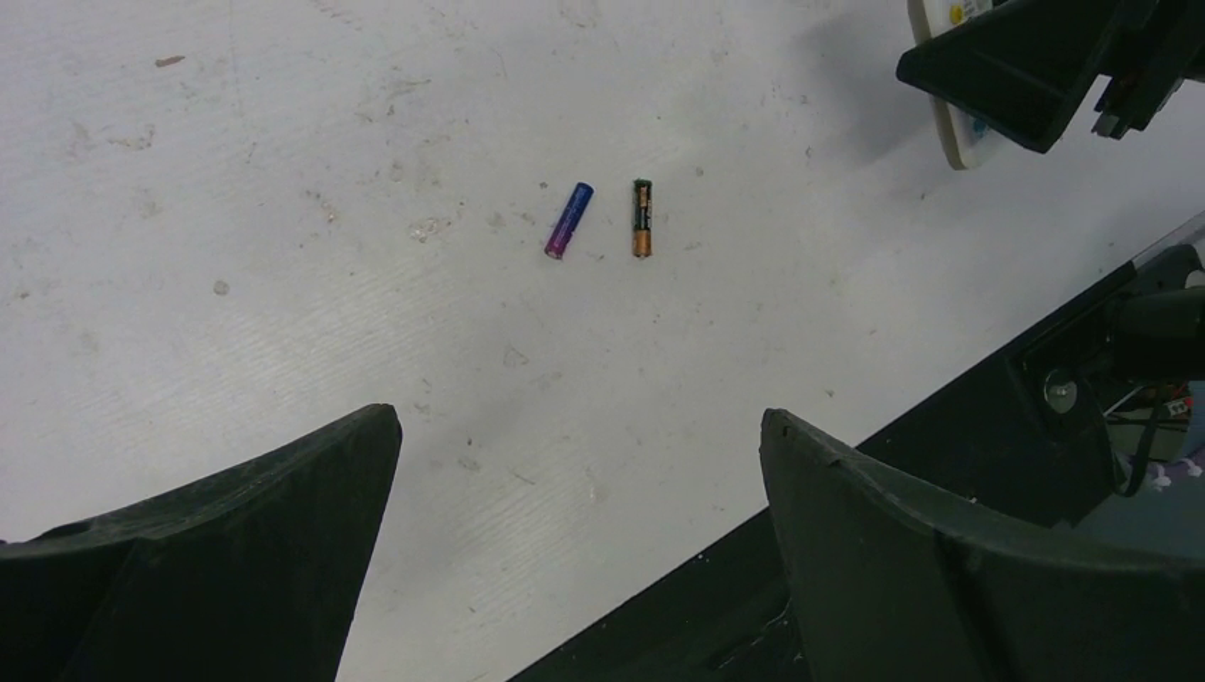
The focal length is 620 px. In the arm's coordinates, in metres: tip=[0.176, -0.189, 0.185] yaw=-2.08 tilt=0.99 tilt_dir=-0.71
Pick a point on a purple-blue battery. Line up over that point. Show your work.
Purple-blue battery: at (579, 199)
Spot straight below the gripper: (492, 406)
Gap right in the picture ≈ 0.042 m
Gap up in the picture ≈ 0.111 m
Picture right, in the arm's axes = (cos(yaw), sin(yaw)) = (cos(-2.08), sin(-2.08)) = (-0.487, -0.873)
Picture up, in the arm's axes = (-sin(yaw), cos(yaw)) = (0.873, -0.487)
Move = gap right · picture right + gap up · picture up = 0.042 · (-0.487, -0.873) + 0.111 · (0.873, -0.487) = (0.076, -0.091) m
Goal = tip + move = (0.176, -0.189) + (0.076, -0.091) = (0.252, -0.280) m
Distance to move = √(0.076² + (-0.091)²) = 0.119 m
Already lined up (within 0.02 m)? 0.119 ≥ 0.02, so no
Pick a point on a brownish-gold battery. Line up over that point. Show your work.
Brownish-gold battery: at (641, 188)
Spot straight below the gripper: (492, 406)
Gap right in the picture ≈ 0.078 m
Gap up in the picture ≈ 0.121 m
Picture right, in the arm's axes = (cos(yaw), sin(yaw)) = (cos(-2.08), sin(-2.08)) = (-0.487, -0.873)
Picture up, in the arm's axes = (-sin(yaw), cos(yaw)) = (0.873, -0.487)
Move = gap right · picture right + gap up · picture up = 0.078 · (-0.487, -0.873) + 0.121 · (0.873, -0.487) = (0.068, -0.127) m
Goal = tip + move = (0.176, -0.189) + (0.068, -0.127) = (0.244, -0.316) m
Distance to move = √(0.068² + (-0.127)²) = 0.144 m
Already lined up (within 0.02 m)? 0.144 ≥ 0.02, so no
